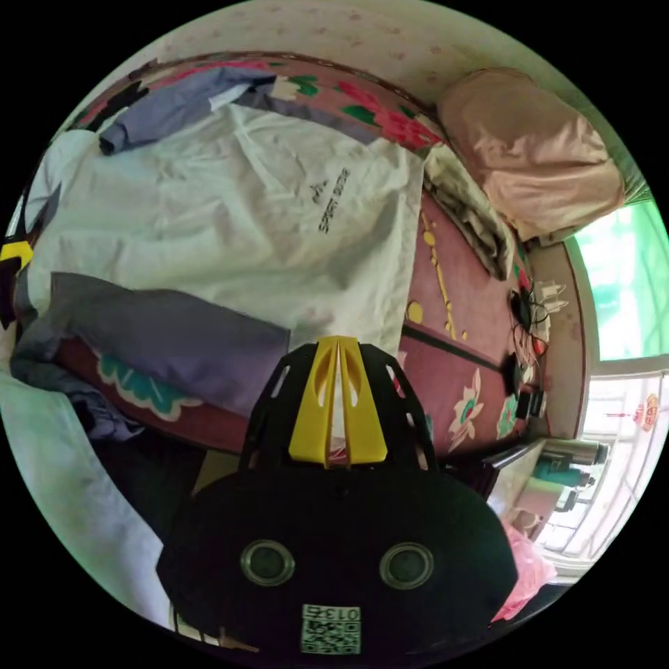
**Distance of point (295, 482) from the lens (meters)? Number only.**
0.047

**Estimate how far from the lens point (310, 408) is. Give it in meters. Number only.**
0.075

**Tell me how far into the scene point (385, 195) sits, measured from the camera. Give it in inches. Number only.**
11.2

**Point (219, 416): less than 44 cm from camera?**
yes

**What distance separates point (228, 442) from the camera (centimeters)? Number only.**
20.0

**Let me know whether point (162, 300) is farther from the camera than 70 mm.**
yes

